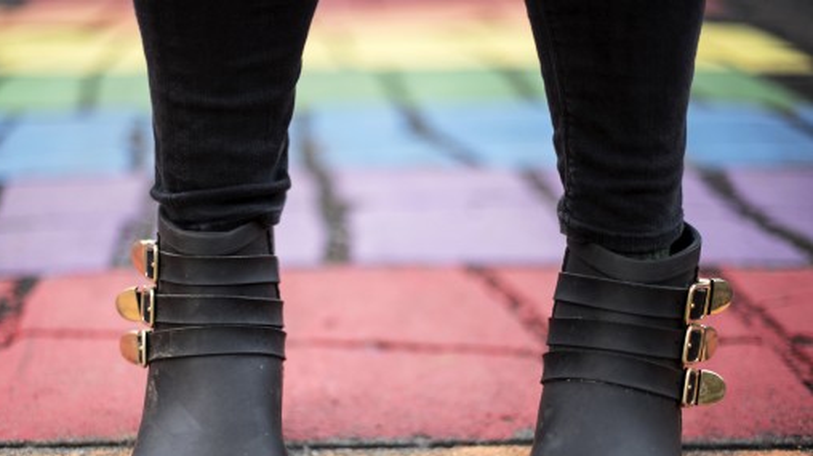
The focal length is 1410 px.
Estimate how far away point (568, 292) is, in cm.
85.5
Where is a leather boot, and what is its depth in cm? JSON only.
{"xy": [612, 424], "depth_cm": 83.8}
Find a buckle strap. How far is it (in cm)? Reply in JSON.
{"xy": [645, 296], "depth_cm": 83.8}
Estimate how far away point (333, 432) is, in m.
0.958
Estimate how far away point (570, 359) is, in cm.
85.6
